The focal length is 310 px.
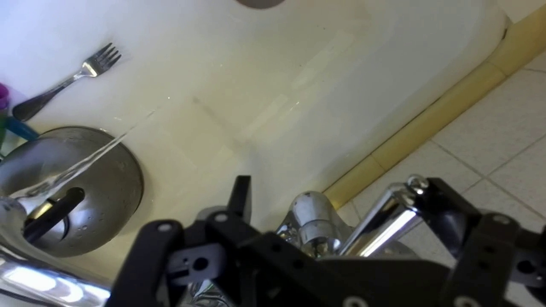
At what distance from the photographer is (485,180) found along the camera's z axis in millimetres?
260

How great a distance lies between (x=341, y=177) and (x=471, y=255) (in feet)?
1.004

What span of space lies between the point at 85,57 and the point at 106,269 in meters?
0.366

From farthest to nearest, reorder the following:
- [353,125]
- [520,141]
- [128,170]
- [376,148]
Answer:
[128,170] → [353,125] → [376,148] → [520,141]

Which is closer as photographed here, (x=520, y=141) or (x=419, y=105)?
(x=520, y=141)

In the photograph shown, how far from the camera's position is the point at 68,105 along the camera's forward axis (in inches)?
19.26

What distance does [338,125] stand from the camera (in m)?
0.428

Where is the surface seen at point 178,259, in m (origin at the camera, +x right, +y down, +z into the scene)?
(-0.032, 0.034, 0.103)

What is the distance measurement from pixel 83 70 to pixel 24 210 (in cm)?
37.5

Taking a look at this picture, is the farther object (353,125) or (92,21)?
(92,21)

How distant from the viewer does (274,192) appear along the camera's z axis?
434 mm

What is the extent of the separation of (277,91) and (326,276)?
43.2 centimetres

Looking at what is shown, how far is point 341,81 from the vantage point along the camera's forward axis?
476 mm

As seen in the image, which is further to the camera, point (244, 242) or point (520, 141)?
point (520, 141)

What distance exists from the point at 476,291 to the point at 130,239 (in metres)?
0.611

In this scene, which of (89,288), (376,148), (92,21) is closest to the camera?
(89,288)

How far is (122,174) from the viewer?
1.581 ft

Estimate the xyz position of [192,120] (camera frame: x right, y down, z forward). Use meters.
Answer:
(-0.134, -0.055, 0.504)

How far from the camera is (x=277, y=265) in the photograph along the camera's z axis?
8.3cm

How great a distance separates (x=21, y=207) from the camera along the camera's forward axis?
164 millimetres

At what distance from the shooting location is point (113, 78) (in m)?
0.476

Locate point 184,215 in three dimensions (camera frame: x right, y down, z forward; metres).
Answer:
(-0.164, 0.109, 0.561)

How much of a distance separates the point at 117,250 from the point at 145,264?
569mm
